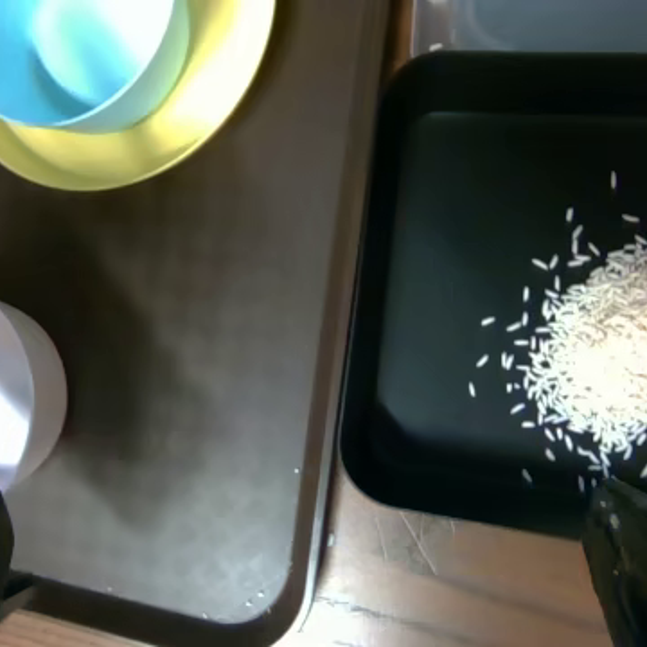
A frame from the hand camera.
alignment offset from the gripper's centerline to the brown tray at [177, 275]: Left by 5.7 centimetres / down by 3.2 centimetres.
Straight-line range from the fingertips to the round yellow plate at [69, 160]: 27.1 centimetres.
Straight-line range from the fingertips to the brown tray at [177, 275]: 22.1 centimetres.
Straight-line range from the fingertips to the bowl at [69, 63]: 30.0 centimetres.
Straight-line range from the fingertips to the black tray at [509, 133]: 23.4 centimetres.
